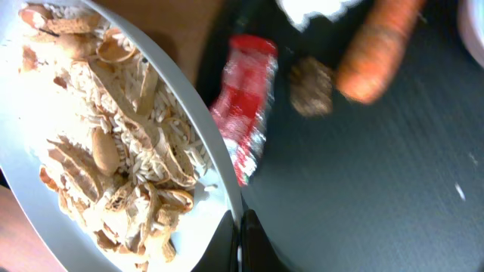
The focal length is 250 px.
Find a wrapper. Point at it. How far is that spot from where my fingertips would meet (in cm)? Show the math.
Where the fingertips would meet: pixel (240, 223), depth ~ 9.5 cm
Wrapper: pixel (240, 108), depth ~ 20.5 cm
Forward = object depth - fingertip depth = 20.5 - 9.5 = 11.0 cm
Right of the fingertips ~ -0.1 cm
Down from the fingertips ~ -5.7 cm
Straight-line distance = sqrt(forward**2 + right**2 + down**2) = sqrt(11.0**2 + (-0.1)**2 + (-5.7)**2) = 12.4 cm
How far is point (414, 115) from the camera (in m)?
0.181
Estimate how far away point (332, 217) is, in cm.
21.3
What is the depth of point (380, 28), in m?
0.164
